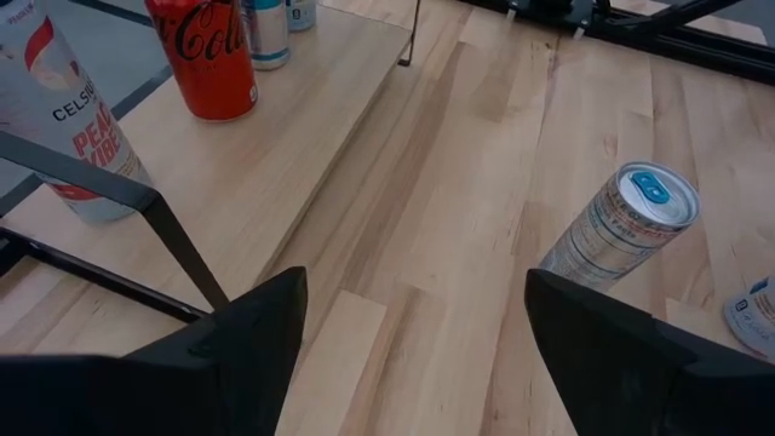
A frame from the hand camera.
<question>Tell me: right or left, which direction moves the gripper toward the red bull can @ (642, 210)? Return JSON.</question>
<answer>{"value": "right"}</answer>
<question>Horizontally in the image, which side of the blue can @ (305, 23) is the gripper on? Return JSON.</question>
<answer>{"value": "right"}</answer>
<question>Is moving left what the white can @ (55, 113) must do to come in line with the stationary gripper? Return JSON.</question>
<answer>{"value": false}</answer>
